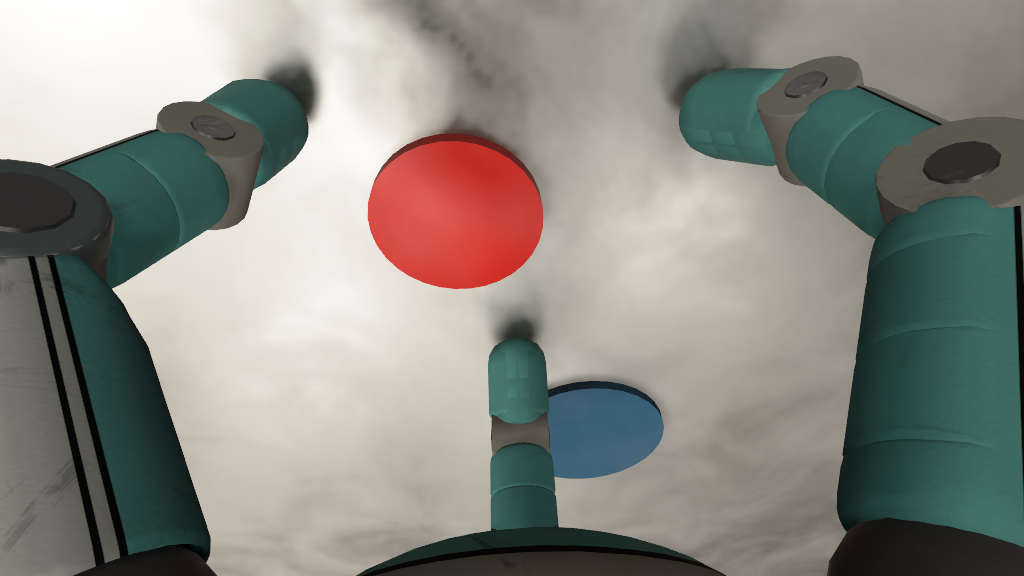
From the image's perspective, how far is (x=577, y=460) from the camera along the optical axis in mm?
258

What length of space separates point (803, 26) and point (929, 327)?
0.103 meters

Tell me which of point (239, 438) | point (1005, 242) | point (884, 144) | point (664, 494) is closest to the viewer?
point (1005, 242)

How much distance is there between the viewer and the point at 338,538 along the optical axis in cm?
31.1

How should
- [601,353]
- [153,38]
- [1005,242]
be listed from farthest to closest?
[601,353] → [153,38] → [1005,242]

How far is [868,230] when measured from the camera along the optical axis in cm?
9.6

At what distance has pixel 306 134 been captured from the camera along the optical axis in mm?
141

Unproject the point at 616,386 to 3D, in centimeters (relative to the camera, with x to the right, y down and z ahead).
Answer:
(4.4, 4.1, 22.6)

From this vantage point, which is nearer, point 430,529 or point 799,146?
point 799,146

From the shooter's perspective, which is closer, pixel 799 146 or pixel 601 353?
pixel 799 146

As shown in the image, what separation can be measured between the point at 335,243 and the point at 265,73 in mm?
55

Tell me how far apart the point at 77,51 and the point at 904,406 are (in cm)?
18.7

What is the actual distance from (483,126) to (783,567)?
1.172ft

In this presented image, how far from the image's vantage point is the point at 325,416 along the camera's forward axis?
0.237 meters

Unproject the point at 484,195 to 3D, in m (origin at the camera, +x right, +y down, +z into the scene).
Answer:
(-0.008, -0.027, 0.159)

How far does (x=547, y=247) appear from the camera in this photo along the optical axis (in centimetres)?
18.1

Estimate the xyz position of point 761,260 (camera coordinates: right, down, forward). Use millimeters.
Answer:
(86, -9, 187)

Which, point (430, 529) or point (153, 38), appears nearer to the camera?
point (153, 38)

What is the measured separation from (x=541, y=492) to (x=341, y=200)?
11.1cm

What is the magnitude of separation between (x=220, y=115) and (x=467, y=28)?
0.062m

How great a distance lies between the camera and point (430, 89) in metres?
0.146

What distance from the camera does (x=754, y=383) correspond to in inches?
9.09

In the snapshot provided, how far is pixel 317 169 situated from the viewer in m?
0.160
